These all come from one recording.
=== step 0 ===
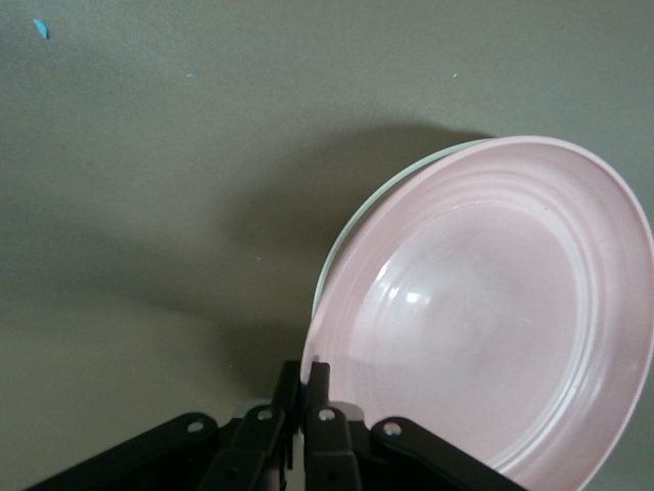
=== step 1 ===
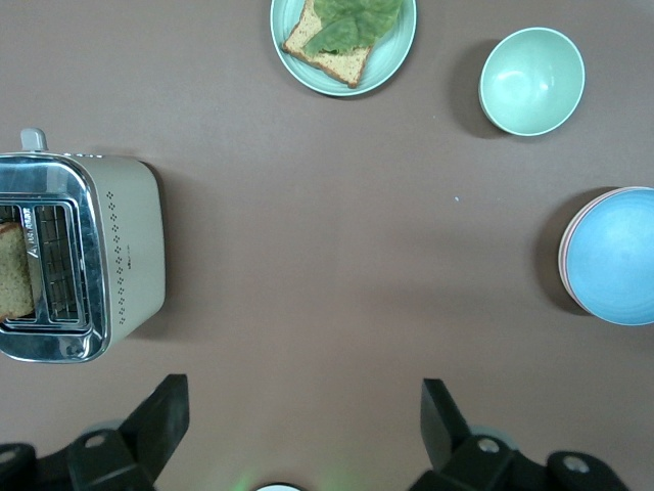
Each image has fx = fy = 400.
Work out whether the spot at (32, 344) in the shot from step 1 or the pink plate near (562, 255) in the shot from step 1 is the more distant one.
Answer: The pink plate near (562, 255) in the shot from step 1.
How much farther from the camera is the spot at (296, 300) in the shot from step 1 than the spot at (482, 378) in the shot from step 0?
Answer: 397 mm.
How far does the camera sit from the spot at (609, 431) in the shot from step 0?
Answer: Roughly 230 mm.
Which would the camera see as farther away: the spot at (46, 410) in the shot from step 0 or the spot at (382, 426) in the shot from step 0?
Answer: The spot at (46, 410) in the shot from step 0.
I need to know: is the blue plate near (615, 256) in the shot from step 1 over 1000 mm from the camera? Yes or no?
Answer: No.
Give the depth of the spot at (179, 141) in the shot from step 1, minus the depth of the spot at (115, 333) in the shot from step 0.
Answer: 380 mm.
